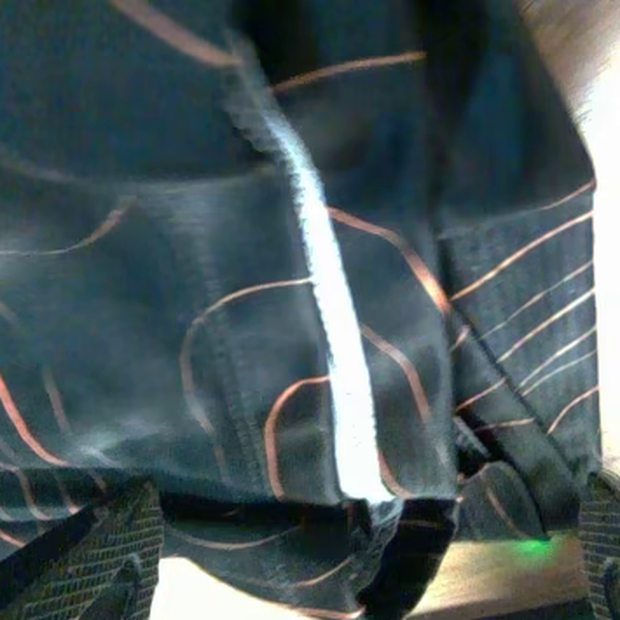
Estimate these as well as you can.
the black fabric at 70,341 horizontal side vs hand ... left
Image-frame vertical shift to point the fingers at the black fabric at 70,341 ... up
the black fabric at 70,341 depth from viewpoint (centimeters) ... 11.4
